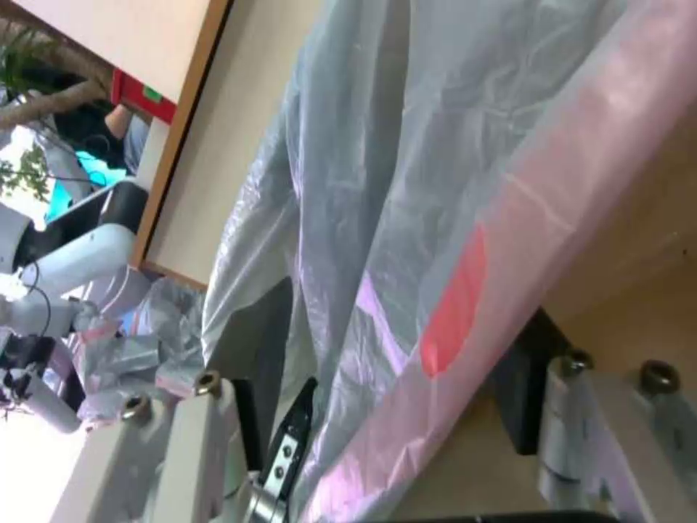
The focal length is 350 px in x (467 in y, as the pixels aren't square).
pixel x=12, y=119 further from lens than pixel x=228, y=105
Yes.

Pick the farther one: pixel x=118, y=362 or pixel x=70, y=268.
Pixel x=70, y=268.

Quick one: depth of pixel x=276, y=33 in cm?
About 32.5cm.

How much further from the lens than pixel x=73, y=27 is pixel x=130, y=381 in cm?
About 36.9cm.

